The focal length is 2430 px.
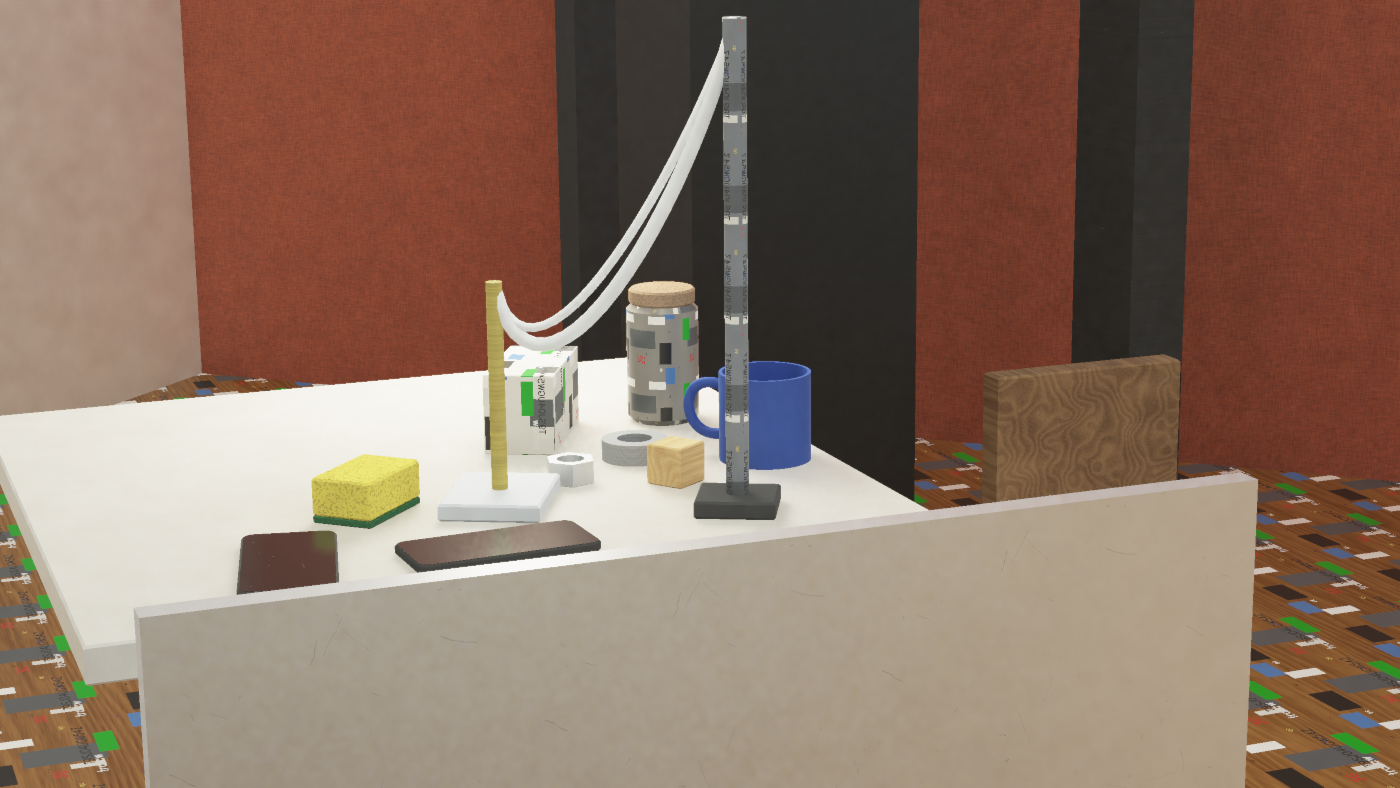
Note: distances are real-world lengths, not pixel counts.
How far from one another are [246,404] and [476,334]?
2766 mm

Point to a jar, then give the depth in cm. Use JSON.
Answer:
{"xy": [661, 351], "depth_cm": 229.8}

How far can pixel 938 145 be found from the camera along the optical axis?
15.403 ft

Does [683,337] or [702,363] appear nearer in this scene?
[683,337]

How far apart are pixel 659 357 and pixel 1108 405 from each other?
1.801 m

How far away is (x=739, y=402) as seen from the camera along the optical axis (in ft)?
6.575

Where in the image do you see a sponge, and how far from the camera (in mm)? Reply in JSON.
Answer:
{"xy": [365, 491], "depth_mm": 1983}

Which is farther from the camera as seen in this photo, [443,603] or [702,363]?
[702,363]

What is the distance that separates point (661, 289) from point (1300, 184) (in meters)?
2.433

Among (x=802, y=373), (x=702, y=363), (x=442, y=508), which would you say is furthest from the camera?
(x=702, y=363)

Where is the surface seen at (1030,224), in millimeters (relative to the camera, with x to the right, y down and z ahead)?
(633, -325, 4657)

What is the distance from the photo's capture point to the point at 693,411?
2.212 m

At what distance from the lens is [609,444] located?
2.180 meters

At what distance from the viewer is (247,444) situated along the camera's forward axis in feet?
7.441

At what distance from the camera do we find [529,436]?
2214 mm

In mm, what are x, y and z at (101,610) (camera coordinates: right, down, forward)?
(-441, 159, 1790)

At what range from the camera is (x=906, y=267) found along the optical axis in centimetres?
389.9

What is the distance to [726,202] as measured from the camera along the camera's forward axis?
6.461 ft

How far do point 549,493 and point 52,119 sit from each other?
3.184 meters
